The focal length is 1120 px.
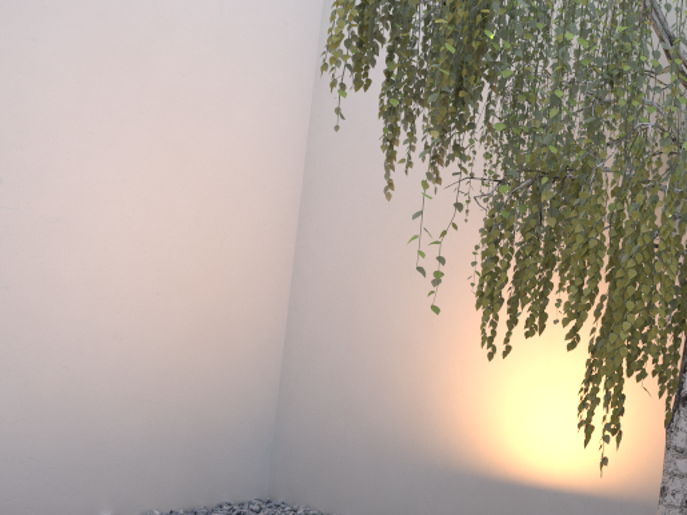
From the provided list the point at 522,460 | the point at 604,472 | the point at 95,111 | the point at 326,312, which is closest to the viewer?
the point at 604,472

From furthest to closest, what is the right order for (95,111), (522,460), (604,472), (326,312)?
(326,312)
(95,111)
(522,460)
(604,472)

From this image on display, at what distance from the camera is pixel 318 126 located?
544cm

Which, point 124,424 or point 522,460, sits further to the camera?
point 124,424

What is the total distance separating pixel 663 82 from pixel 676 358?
1.90 metres

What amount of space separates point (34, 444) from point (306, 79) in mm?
1914

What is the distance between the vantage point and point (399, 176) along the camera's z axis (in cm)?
507

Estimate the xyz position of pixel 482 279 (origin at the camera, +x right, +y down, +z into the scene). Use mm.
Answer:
(337, 53, 2914)

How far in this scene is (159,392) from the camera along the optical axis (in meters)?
5.01

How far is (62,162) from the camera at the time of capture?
15.3 feet

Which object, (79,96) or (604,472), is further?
(79,96)

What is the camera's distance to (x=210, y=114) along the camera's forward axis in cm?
511

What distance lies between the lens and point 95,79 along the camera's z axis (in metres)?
4.75

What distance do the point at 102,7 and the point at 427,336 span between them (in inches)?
68.0

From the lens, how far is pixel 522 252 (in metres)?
2.99

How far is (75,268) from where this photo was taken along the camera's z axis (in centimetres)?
474

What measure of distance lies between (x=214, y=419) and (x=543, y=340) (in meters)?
1.53

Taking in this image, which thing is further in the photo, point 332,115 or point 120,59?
point 332,115

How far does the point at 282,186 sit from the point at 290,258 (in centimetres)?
33

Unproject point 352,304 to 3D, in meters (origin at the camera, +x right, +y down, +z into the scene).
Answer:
(0.04, 0.21, 5.18)

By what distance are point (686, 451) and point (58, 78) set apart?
269 centimetres

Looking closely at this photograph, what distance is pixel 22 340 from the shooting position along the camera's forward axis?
461 cm

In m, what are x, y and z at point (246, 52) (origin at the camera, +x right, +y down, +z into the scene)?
(-0.39, -0.86, 5.21)
